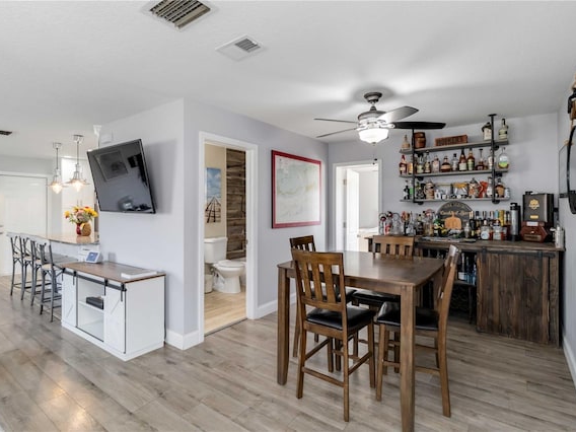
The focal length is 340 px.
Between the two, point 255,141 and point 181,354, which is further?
point 255,141

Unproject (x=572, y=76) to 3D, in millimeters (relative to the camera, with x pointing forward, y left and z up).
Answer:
(2612, -2239, 1098)

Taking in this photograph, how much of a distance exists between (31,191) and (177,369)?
20.5 ft

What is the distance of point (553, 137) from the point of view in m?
3.71

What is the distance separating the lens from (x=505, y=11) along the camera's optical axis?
1.79 metres

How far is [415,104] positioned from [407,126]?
0.44 meters

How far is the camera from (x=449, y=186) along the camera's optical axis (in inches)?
173

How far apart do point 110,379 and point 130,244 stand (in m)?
1.58

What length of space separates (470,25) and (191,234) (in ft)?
9.01

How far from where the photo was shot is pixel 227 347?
3269 millimetres

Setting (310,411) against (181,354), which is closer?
(310,411)

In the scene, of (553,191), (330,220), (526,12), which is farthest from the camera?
(330,220)

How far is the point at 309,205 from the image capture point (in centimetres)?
496

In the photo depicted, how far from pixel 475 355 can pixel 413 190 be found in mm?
2182

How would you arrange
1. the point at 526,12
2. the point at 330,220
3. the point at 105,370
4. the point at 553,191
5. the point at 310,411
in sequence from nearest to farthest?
the point at 526,12 < the point at 310,411 < the point at 105,370 < the point at 553,191 < the point at 330,220

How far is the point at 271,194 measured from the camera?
4288 mm

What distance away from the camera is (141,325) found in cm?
314

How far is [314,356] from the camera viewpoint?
9.93 ft

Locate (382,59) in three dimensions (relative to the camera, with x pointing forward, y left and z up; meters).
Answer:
(2.37, -0.67, 1.10)

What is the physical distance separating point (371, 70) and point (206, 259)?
372 cm

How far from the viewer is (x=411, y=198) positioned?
4.55 m

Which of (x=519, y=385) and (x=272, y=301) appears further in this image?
(x=272, y=301)

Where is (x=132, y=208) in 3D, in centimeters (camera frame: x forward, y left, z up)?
(366, 166, 8)
